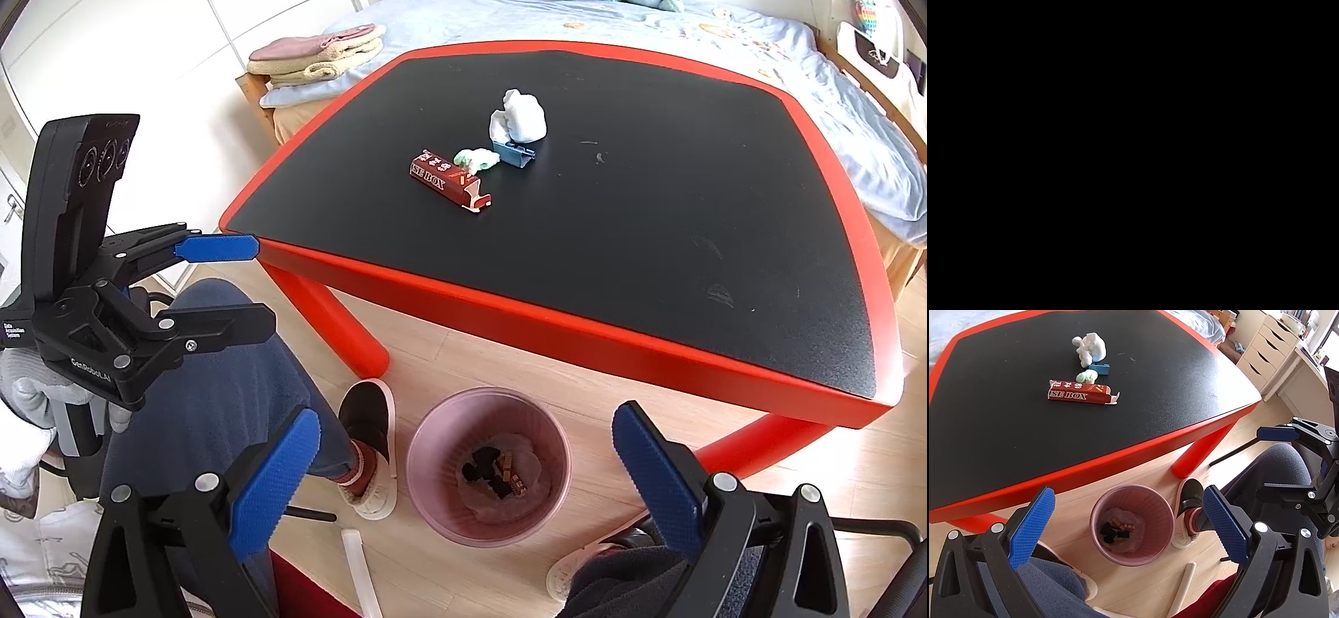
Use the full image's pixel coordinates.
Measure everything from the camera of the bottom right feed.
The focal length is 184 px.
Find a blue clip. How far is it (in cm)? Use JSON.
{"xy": [1100, 368], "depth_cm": 26.0}
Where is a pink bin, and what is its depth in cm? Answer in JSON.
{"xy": [1131, 524], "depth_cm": 56.9}
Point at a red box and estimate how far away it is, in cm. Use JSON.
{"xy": [1079, 393], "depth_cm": 22.2}
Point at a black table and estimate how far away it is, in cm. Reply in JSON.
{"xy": [1007, 421], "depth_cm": 19.0}
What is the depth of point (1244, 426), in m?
1.03
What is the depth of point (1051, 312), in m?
0.38
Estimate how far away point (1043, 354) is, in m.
0.27
